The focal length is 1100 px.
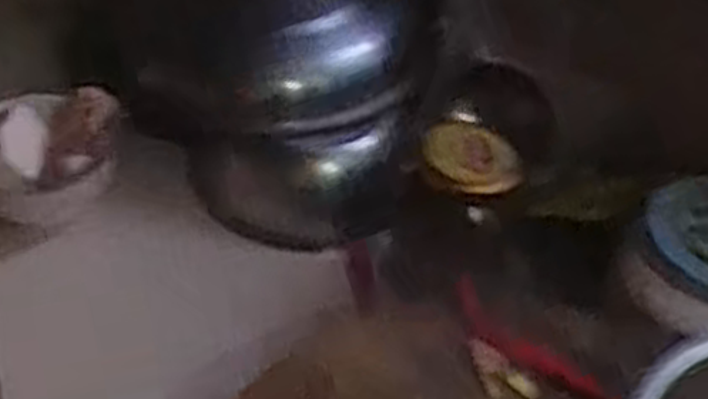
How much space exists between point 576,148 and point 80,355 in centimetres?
50.7

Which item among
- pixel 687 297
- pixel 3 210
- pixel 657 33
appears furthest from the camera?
pixel 657 33

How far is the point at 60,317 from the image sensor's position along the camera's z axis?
0.969 metres

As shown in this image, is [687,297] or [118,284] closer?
[687,297]

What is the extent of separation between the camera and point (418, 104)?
0.967 meters

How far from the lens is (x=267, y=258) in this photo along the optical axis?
3.187 feet

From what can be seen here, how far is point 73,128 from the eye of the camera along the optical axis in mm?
926

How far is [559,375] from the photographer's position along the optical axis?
72.9cm

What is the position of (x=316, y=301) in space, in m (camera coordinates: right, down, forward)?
(-0.032, 0.088, 0.963)

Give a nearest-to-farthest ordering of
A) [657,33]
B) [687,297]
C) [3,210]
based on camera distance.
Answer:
1. [687,297]
2. [3,210]
3. [657,33]

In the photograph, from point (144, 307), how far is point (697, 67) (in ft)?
1.853

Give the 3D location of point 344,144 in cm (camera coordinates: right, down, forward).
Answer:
(-0.9, -4.8, 96.1)

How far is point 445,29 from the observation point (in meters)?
1.012

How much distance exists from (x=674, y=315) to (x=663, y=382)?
162mm

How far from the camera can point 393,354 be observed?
2.350 ft

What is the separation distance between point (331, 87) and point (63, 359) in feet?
1.108

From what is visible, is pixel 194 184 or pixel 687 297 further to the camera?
pixel 194 184

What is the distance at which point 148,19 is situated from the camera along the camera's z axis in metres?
1.160

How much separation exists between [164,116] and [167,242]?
113 mm

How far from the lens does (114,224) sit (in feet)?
3.109

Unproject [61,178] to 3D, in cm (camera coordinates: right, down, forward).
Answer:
(-24.4, -1.7, 92.4)

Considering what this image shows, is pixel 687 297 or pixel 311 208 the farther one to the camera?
pixel 311 208

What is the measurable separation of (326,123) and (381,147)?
5.2cm
